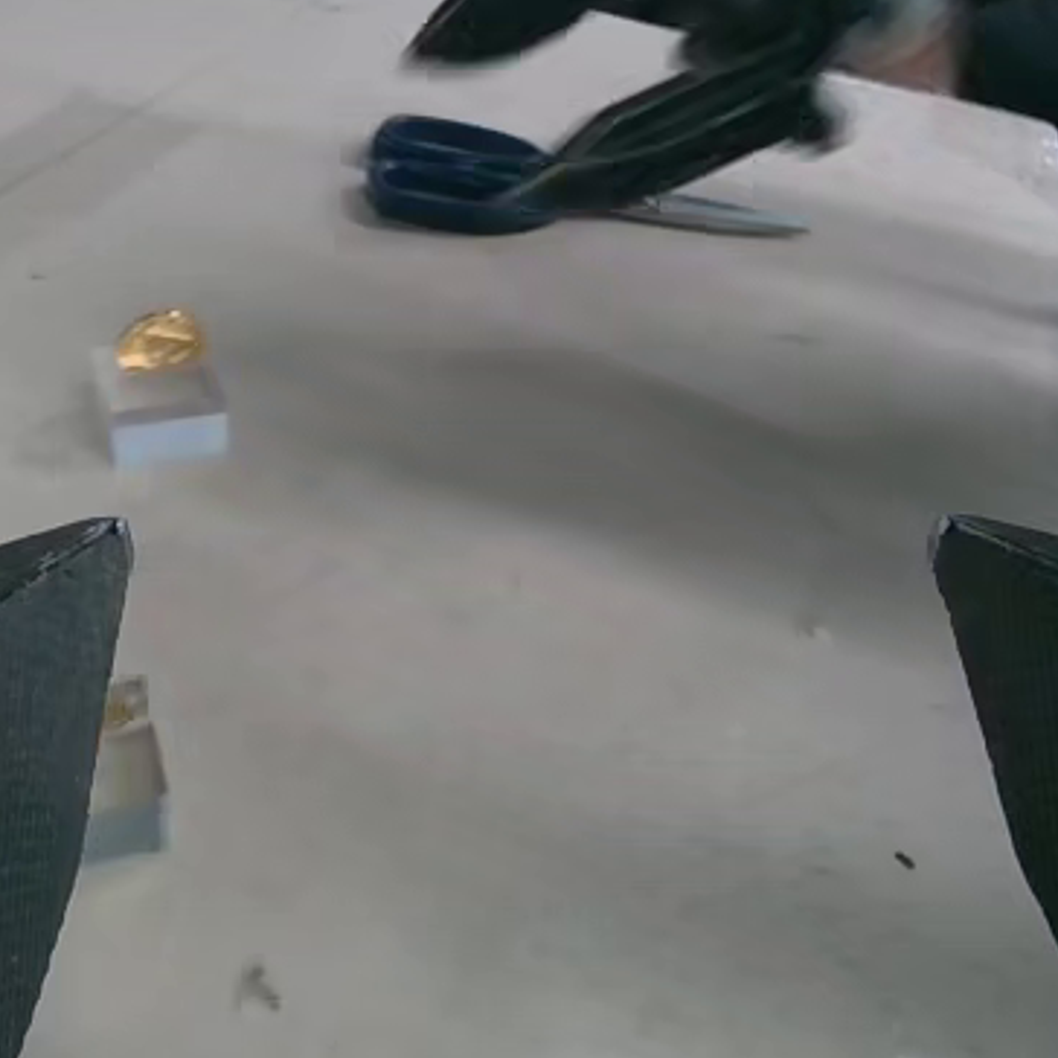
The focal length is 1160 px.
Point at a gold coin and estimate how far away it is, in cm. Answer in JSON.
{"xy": [167, 341], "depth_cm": 29.5}
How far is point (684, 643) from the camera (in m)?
0.267
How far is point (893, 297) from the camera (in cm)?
41.5
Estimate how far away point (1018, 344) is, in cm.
40.0
